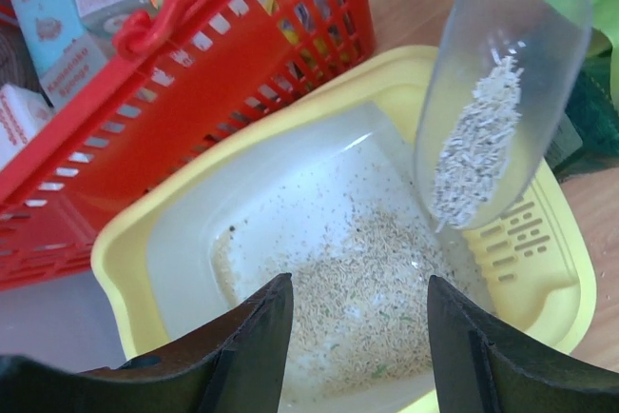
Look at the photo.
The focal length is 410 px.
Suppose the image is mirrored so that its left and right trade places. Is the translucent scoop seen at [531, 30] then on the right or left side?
Left
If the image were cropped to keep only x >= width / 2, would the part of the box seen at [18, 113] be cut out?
Yes
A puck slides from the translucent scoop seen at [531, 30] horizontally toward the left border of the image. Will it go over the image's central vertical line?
Yes
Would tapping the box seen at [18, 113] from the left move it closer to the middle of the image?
Yes
